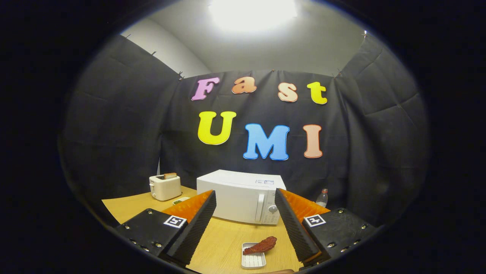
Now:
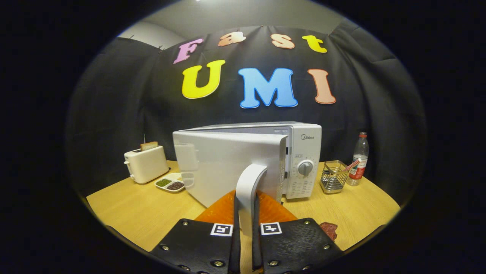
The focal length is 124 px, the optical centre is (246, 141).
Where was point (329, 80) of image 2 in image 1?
[321, 135]
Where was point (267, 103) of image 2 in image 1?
[264, 156]
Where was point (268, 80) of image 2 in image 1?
[267, 137]
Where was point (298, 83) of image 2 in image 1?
[292, 139]
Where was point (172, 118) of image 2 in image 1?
[187, 152]
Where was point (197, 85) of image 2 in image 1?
[211, 132]
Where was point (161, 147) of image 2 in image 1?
[178, 178]
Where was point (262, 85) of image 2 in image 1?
[262, 141]
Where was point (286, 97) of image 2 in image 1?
[280, 152]
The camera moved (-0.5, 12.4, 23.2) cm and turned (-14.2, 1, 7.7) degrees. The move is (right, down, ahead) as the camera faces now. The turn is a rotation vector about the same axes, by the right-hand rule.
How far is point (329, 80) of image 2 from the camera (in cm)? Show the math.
In image 1: (321, 135)
Lens distortion: too large to triangulate
Estimated depth ≈ 59.7 cm
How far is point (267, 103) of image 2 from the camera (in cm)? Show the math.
In image 1: (264, 156)
Lens distortion: too large to triangulate
Estimated depth ≈ 66.4 cm
